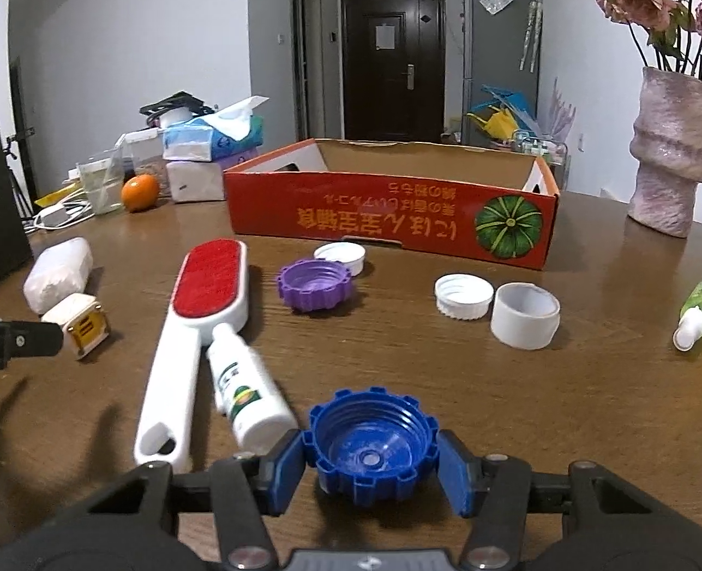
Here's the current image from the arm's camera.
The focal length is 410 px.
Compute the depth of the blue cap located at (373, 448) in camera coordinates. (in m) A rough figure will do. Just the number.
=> 0.14
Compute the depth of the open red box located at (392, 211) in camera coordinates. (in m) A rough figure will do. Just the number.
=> 0.36
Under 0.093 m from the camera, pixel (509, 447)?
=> No
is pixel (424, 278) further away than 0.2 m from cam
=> Yes
